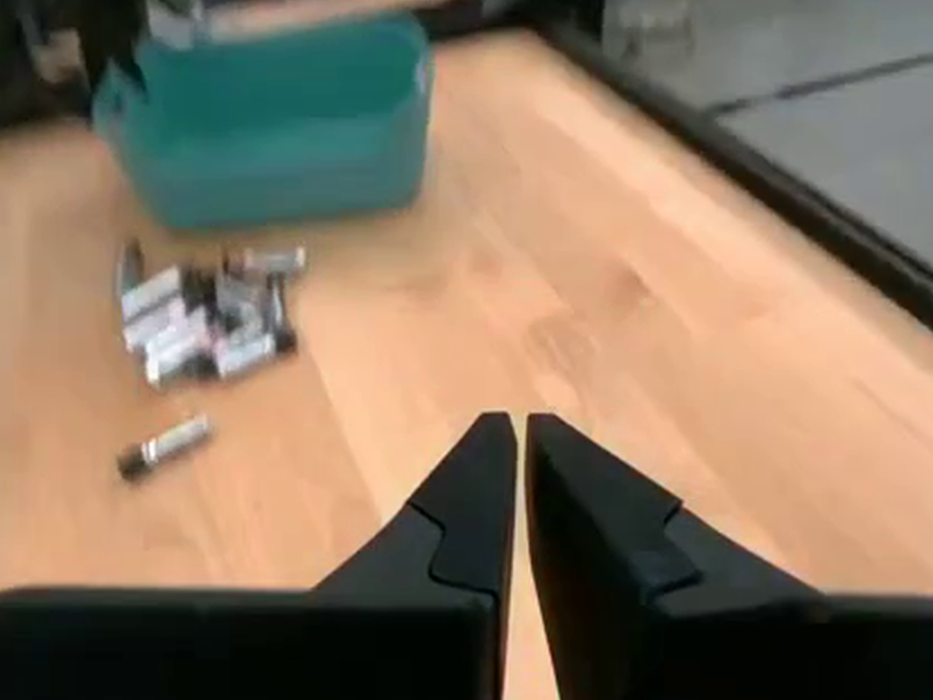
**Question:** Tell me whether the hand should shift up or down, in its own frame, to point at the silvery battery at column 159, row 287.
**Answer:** down

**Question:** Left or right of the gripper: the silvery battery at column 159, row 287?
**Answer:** left

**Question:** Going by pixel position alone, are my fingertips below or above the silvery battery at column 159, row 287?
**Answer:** below

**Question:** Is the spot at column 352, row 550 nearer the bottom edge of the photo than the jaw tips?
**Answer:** yes

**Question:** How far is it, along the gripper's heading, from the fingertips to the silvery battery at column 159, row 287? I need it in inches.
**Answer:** 11.7

